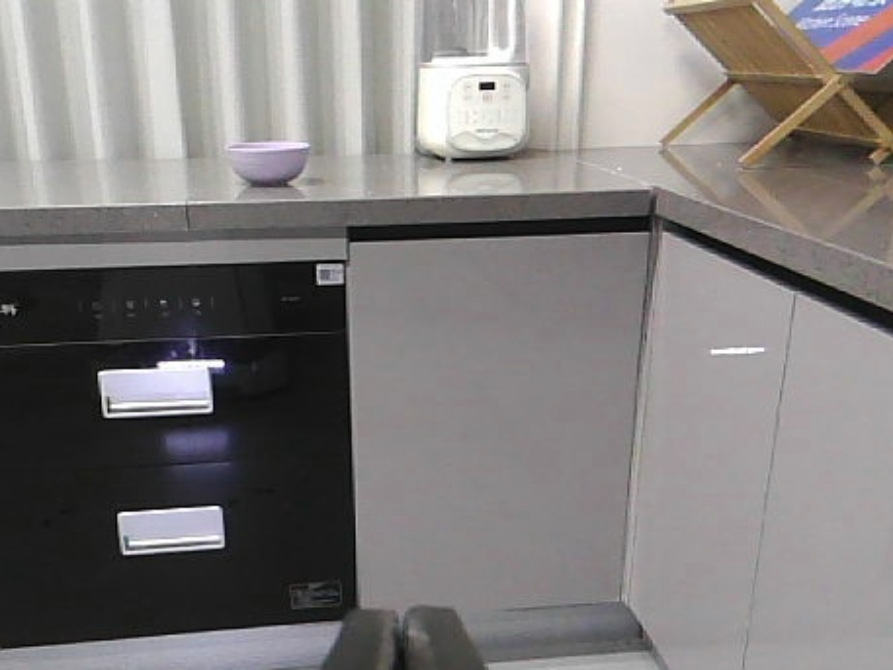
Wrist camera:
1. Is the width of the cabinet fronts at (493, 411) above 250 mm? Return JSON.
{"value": true}
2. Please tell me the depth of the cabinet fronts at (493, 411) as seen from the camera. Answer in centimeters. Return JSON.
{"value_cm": 154.5}
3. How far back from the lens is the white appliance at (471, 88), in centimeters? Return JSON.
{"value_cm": 174.8}
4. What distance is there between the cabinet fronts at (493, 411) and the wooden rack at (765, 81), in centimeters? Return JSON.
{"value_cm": 81.8}
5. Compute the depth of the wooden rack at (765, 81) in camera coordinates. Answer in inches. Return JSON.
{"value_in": 69.4}
